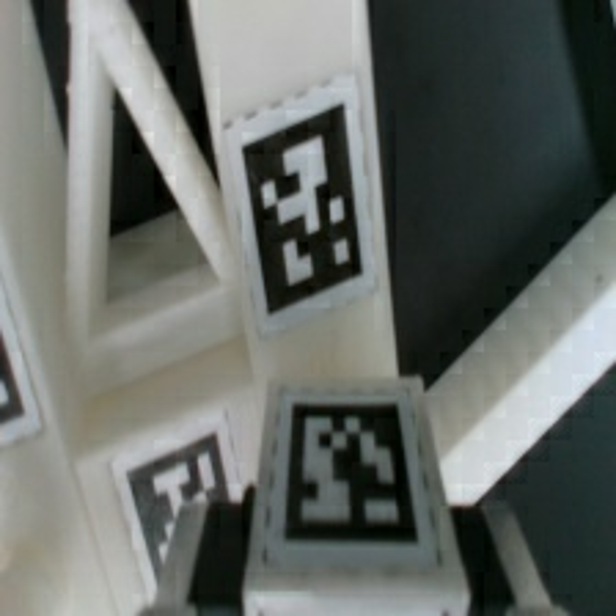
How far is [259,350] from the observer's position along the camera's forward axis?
0.09m

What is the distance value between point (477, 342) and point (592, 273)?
4.9 centimetres

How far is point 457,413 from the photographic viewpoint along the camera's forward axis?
193 mm

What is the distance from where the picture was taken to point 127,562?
9.7 cm

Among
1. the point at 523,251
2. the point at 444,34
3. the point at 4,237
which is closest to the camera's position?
the point at 4,237

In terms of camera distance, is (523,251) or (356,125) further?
(523,251)

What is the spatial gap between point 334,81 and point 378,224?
1.8 cm

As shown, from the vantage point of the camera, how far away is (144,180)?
0.18m

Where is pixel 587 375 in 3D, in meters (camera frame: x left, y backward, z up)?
(-0.114, -0.181, -0.017)

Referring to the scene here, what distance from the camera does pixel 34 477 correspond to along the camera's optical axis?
91 mm

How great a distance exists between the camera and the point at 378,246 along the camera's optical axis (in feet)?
0.29

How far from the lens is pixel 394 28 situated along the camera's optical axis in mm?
174

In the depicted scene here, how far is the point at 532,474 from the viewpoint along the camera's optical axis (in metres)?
0.23

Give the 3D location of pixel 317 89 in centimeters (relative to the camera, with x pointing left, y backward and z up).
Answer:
(-0.1, -8.0, 2.2)

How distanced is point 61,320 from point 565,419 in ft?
0.74

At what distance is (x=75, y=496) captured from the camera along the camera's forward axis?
0.09m

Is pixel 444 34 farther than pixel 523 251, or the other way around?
pixel 523 251

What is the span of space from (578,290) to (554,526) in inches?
3.69

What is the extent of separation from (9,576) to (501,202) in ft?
0.62

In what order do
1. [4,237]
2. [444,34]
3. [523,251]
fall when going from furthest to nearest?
[523,251]
[444,34]
[4,237]

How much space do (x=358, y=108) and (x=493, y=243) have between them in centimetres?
13.8

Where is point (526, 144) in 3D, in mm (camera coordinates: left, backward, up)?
(-93, -189, 39)
